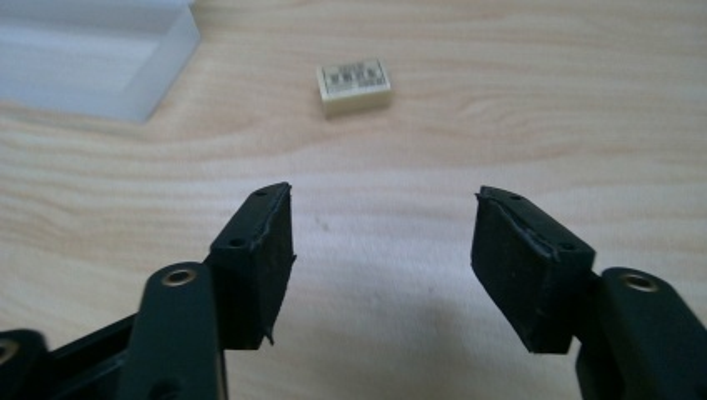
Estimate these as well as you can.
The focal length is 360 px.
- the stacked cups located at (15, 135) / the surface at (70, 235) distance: not in this picture
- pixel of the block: (354, 84)
